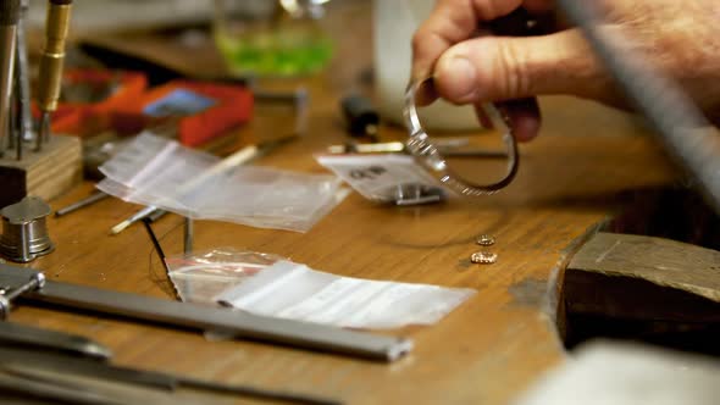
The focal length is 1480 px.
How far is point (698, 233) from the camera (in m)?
0.81
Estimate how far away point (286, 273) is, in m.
0.67
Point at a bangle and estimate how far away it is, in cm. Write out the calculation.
Pixel: (438, 160)
Edges: (405, 122), (511, 179)
Size in pixels = √((511 - 405)² + (179 - 122)²) = 120 px
Physical size ≈ 6.0 cm
Depth = focal length · physical size / size in pixels = 1480 · 6.0 / 120 = 74.0 cm
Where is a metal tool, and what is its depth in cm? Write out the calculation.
Pixel: (402, 148)
Edges: (327, 148), (507, 154)
Size in pixels = √((507 - 327)² + (154 - 148)²) = 180 px
Physical size ≈ 10.3 cm
Depth = focal length · physical size / size in pixels = 1480 · 10.3 / 180 = 84.7 cm
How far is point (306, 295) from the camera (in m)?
0.65
